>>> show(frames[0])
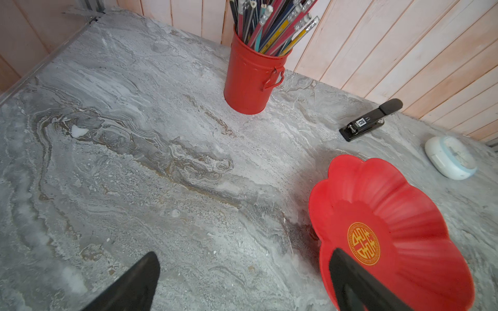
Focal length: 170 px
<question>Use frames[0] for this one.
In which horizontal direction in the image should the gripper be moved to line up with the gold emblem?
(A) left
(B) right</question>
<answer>B</answer>
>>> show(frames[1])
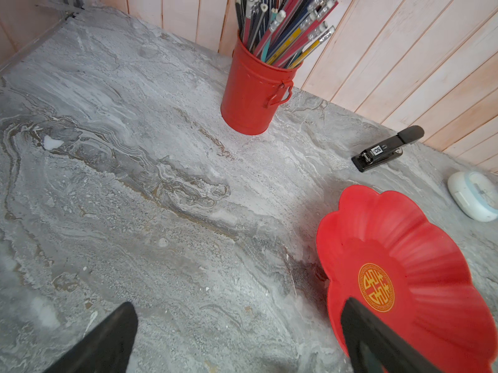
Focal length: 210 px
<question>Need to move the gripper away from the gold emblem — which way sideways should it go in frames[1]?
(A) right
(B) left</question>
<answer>B</answer>
